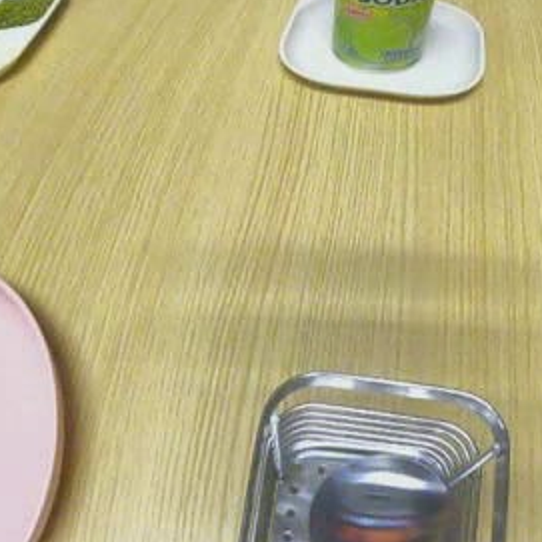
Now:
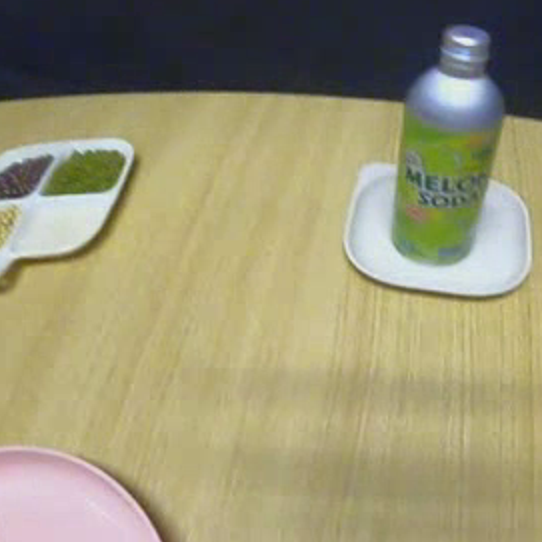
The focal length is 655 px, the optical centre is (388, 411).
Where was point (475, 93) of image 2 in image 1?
out of view
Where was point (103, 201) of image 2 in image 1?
[26, 32]
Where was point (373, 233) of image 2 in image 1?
[310, 40]
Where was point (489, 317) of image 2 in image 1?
[436, 118]
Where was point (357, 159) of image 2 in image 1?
out of view
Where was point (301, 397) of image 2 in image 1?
[221, 192]
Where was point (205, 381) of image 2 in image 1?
[115, 184]
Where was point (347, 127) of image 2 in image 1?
out of view
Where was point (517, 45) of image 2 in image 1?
out of view
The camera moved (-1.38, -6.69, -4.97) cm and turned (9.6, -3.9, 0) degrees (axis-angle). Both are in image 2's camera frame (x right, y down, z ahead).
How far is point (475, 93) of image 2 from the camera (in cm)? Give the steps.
Same point in image 1: out of view, so can't triangulate
Estimated depth ≈ 33.3 cm
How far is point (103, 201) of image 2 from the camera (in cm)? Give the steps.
Same point in image 1: (26, 32)
Lens distortion: too large to triangulate
Estimated depth ≈ 46.7 cm
